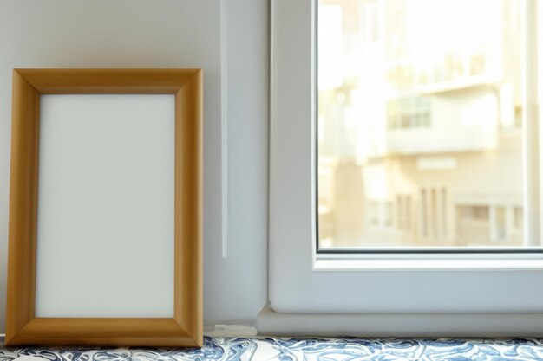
Teleop here, how wide is the wooden frame border so I can set the jaws? I need it in inches. Leave out the unit. Answer: 8.8
How long is the wooden frame border in actual size? I need it in inches. Leave out the unit. Answer: 12.8
Teleop here, how wide is the blank white paper in frame so I can set the jaws? I need it in inches. Leave out the unit. Answer: 6.4
Could you tell me how long the blank white paper in frame is in the real world? I need it in inches. Leave out the unit. Answer: 10.6
